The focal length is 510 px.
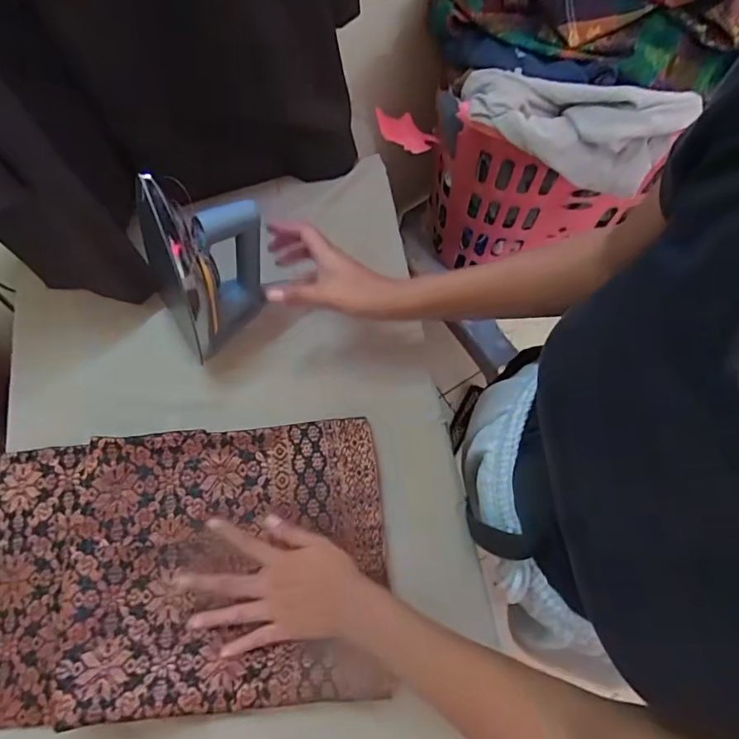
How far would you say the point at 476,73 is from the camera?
631mm

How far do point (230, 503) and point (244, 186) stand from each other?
383 millimetres

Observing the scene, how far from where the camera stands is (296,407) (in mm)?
555

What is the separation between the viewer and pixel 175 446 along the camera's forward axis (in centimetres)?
51.7

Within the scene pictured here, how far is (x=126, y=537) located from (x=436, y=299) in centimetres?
37.2

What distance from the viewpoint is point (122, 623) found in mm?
465

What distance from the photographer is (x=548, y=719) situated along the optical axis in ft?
1.012

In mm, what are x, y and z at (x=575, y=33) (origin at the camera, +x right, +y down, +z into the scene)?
(243, -395, 599)

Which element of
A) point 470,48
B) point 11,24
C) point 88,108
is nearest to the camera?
point 11,24

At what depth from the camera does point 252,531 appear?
50.2 cm

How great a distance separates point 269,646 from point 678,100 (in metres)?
0.688

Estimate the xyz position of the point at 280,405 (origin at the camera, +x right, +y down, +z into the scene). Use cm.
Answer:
(-9.7, 3.9, 55.6)

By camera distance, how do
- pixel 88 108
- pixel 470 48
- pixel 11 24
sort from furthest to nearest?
pixel 470 48, pixel 88 108, pixel 11 24

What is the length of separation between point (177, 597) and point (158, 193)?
0.359m

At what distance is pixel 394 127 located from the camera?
0.685 m

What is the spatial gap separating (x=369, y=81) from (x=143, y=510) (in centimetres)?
72.7

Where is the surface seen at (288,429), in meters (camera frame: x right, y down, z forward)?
(-0.085, 0.063, 0.535)

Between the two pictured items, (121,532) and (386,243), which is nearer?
(121,532)

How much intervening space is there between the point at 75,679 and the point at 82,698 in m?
0.017

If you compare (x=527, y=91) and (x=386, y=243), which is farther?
(x=386, y=243)

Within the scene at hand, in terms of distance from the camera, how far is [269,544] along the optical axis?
0.494 metres

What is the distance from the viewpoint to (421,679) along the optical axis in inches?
14.43
